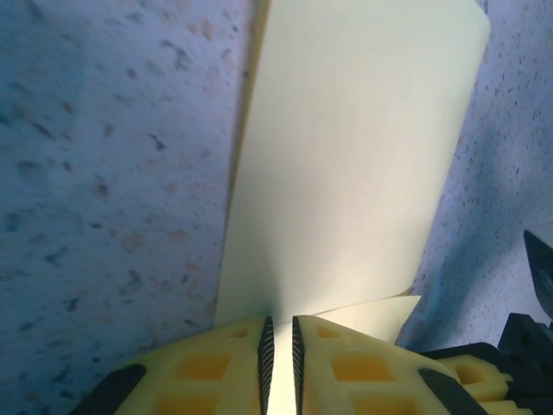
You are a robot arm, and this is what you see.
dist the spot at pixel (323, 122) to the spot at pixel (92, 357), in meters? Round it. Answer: 0.07
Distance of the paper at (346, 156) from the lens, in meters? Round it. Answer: 0.09
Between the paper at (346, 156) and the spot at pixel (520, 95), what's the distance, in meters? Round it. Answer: 0.13
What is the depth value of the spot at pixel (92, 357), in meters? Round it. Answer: 0.06
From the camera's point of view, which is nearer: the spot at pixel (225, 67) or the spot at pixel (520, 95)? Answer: spot at pixel (225, 67)
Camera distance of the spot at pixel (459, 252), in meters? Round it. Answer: 0.17
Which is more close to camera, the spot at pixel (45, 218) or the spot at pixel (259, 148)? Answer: spot at pixel (45, 218)
